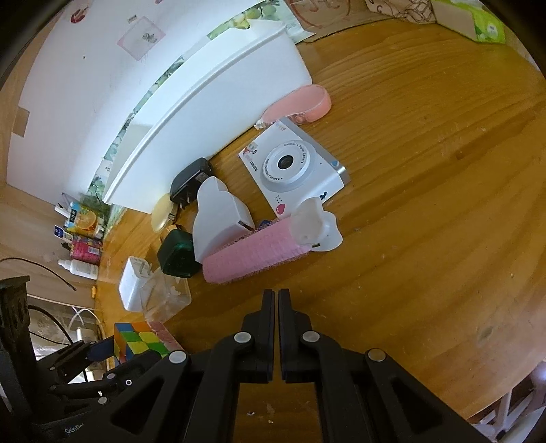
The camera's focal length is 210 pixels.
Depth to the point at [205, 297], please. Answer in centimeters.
18.3

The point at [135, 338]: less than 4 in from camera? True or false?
False.

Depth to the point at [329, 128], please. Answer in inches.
6.5

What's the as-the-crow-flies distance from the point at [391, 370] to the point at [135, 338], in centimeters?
18.8

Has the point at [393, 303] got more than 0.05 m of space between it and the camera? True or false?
True.

